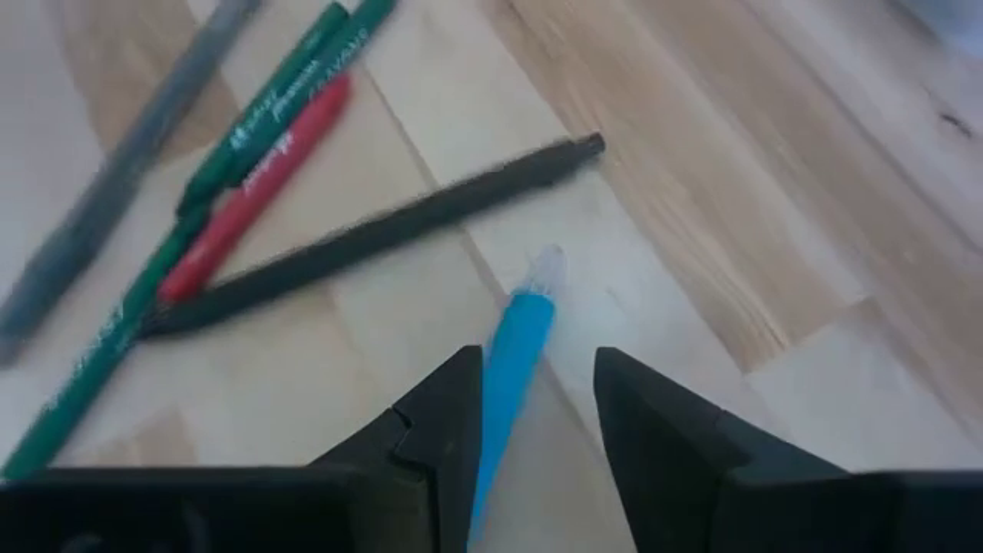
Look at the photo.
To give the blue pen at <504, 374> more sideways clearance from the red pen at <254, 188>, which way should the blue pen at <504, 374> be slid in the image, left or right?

Right.

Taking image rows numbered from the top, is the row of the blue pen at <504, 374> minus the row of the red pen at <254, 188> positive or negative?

Positive.

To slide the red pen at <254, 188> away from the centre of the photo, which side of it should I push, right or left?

Right.

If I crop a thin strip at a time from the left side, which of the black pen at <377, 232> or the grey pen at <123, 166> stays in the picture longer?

The black pen.

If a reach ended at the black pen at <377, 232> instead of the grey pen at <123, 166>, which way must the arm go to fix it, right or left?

Left.

